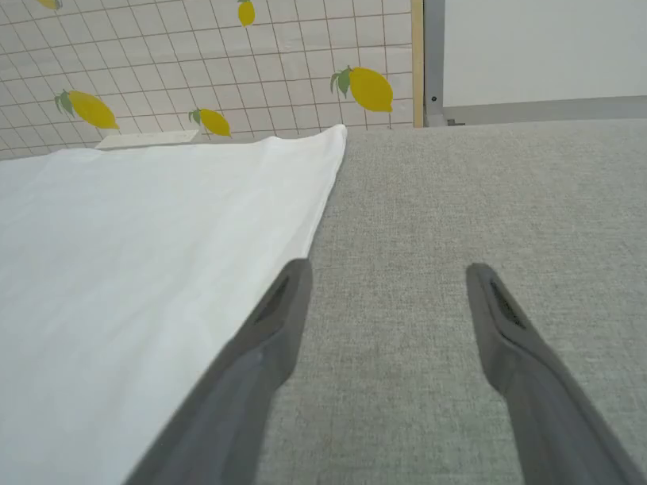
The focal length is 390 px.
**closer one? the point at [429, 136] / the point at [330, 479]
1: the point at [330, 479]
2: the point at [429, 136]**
1

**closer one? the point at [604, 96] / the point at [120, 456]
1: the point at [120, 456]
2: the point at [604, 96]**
1

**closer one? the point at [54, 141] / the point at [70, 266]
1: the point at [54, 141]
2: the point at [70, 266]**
2

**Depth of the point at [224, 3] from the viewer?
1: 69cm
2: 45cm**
1

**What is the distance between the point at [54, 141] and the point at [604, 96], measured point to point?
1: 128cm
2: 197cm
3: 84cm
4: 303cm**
1

